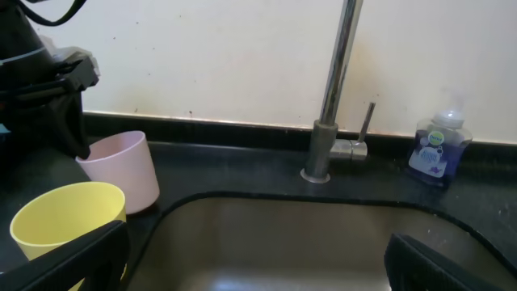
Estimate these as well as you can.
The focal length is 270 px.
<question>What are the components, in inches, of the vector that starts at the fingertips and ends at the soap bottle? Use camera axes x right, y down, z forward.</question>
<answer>(11.7, -2.0, 12.7)</answer>
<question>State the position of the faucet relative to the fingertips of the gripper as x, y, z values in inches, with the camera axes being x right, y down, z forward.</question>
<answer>(4.1, -1.3, 11.8)</answer>
